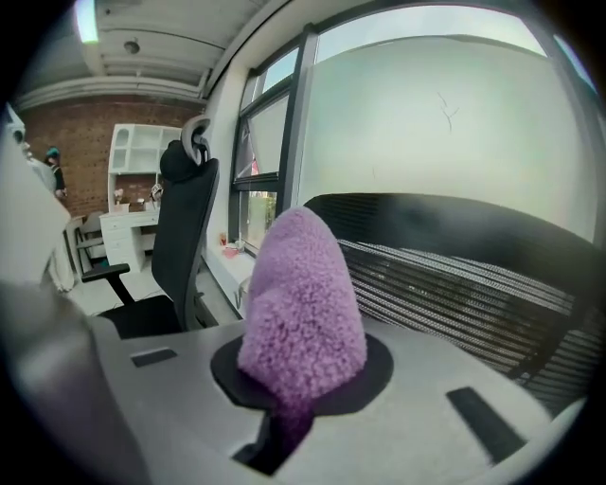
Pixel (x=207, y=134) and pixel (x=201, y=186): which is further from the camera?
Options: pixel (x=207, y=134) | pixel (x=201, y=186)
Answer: pixel (x=207, y=134)
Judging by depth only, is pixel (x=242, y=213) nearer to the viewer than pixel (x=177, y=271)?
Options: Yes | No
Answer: No
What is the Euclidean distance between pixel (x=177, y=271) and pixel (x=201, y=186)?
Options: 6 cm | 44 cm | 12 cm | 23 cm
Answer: 23 cm
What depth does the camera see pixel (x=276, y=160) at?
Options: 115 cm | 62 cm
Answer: 115 cm
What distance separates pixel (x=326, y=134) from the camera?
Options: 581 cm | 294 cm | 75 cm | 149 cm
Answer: 75 cm
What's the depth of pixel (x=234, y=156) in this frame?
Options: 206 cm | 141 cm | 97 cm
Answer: 141 cm
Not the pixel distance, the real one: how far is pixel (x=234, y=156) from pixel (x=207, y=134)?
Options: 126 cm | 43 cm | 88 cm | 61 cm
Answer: 43 cm
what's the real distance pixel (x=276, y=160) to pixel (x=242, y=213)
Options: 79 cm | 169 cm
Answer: 79 cm
